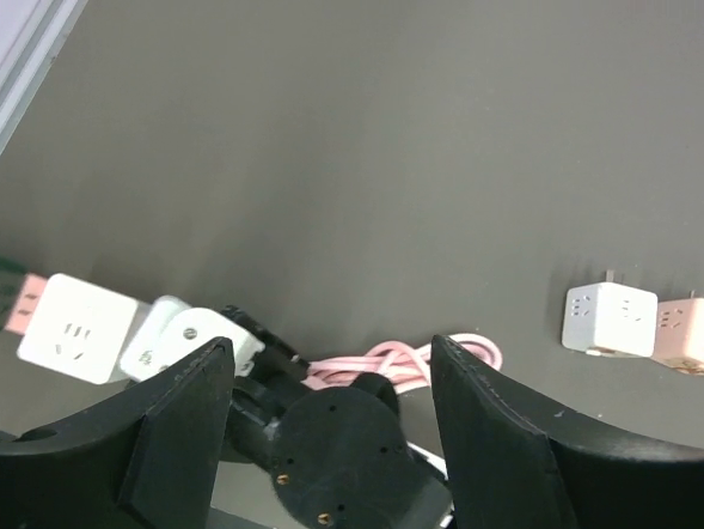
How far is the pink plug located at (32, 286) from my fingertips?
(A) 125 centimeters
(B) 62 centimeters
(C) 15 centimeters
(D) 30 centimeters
D
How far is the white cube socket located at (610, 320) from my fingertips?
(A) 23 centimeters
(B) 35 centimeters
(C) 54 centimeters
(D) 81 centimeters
B
